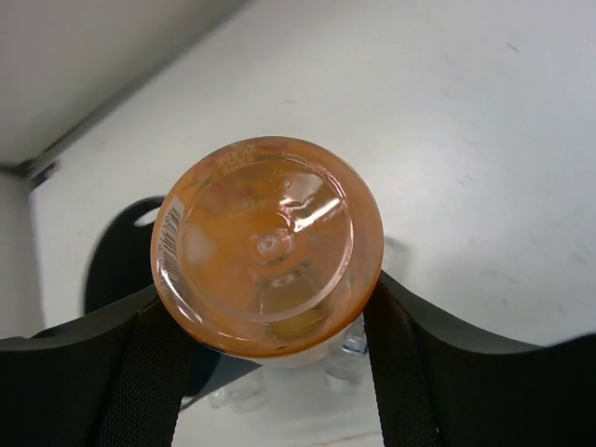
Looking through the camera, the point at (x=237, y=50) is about 63.3cm away.
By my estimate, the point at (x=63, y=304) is 78.0cm from the camera.
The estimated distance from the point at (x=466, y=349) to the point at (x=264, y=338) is 4.7cm.
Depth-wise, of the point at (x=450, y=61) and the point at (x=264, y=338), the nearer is the point at (x=264, y=338).
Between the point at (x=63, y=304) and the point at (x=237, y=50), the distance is 63.8cm.
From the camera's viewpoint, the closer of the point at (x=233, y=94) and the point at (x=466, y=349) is the point at (x=466, y=349).
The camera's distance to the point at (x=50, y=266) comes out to 81.8cm.
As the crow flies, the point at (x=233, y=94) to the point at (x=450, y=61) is 34.7cm.
